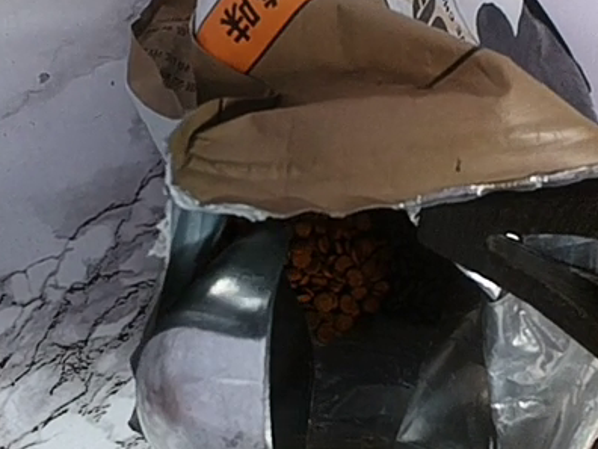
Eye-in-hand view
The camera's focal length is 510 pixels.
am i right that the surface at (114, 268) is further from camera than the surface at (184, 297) yes
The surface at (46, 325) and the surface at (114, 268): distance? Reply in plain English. Taking depth into account, the surface at (46, 325) and the surface at (114, 268) are 3.8 cm apart.
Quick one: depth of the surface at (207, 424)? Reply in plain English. Looking through the camera, the surface at (207, 424) is about 9.4 cm away.
